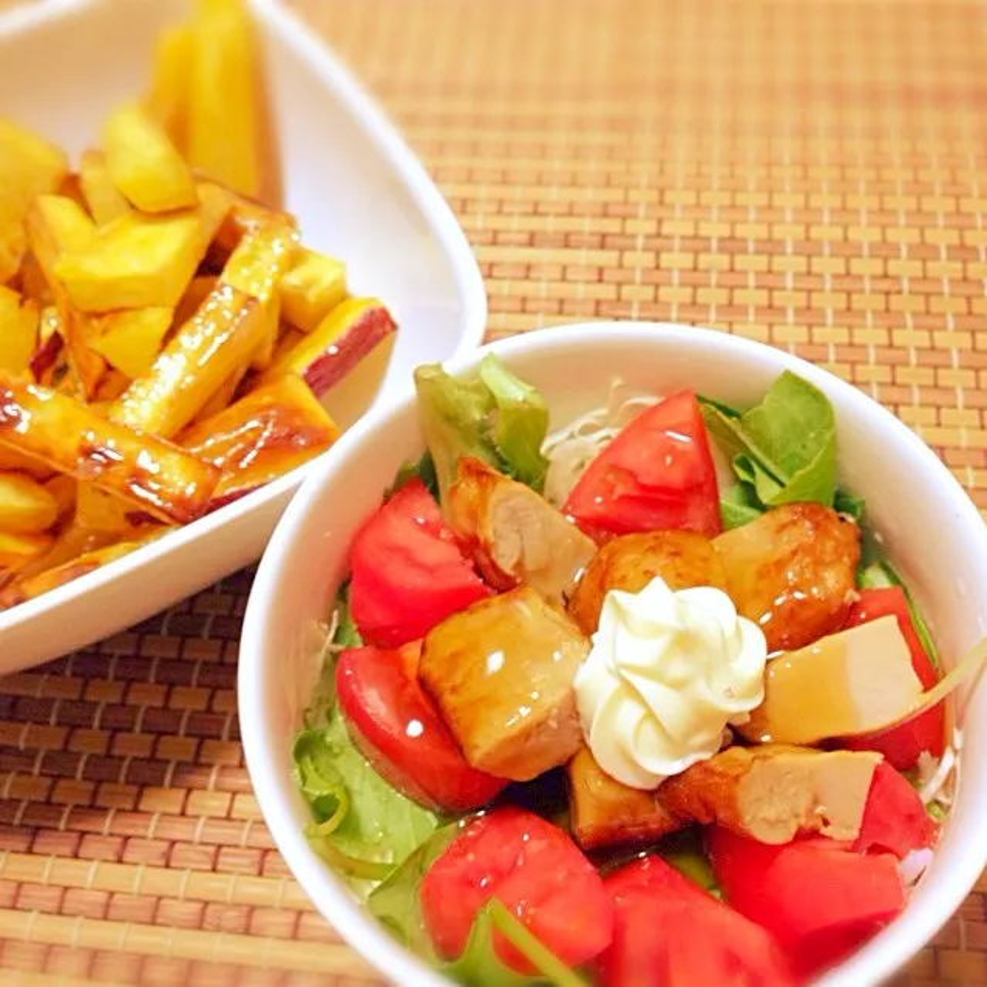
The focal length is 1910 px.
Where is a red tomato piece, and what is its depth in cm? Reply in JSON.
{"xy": [521, 887], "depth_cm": 31.3}
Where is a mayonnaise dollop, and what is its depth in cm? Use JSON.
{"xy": [666, 680], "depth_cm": 32.2}
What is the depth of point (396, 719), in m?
0.34
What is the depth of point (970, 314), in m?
0.45
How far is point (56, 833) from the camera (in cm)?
37.7
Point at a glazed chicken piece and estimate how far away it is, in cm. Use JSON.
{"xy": [776, 791], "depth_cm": 31.4}
